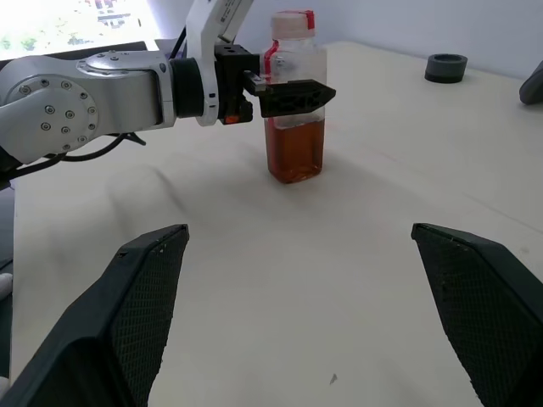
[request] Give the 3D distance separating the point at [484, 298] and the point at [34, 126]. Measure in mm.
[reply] 267
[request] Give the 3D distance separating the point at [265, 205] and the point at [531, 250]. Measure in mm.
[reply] 228
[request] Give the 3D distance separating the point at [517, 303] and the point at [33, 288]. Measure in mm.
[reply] 316
